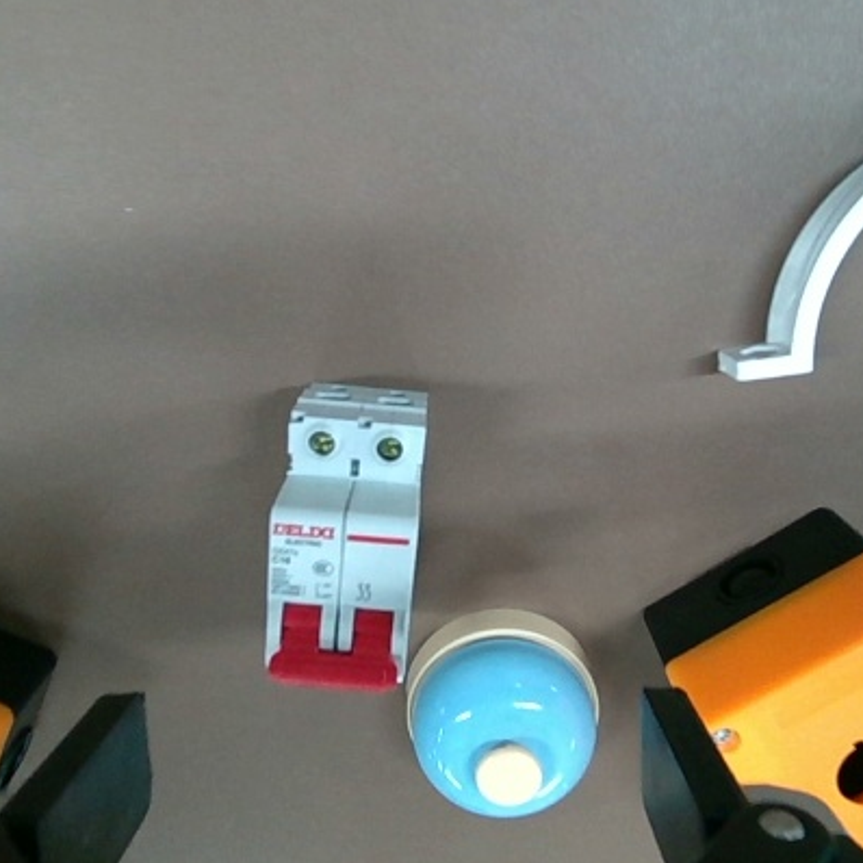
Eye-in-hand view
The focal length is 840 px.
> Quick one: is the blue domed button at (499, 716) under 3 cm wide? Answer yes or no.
No
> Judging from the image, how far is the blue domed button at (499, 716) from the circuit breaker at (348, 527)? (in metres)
Around 0.088 m
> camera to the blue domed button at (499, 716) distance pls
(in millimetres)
Around 248 mm
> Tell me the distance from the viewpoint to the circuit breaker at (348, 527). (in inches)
Around 7.9 in
